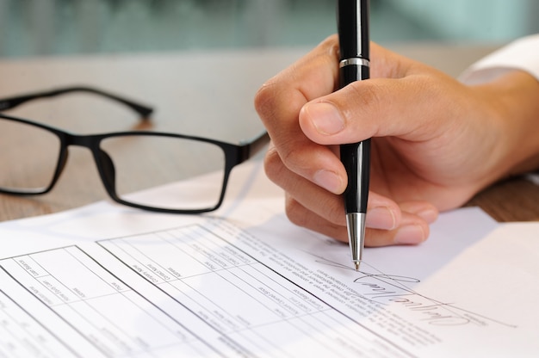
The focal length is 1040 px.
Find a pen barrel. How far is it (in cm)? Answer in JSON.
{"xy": [356, 175], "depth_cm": 36.2}
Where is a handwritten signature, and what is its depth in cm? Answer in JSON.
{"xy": [409, 298], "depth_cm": 34.3}
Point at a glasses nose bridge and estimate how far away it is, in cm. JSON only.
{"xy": [81, 140], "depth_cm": 43.1}
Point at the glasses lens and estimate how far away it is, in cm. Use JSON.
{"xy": [166, 171], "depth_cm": 47.0}
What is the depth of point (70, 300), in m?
0.333
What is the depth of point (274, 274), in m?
0.358
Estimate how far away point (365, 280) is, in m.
0.356
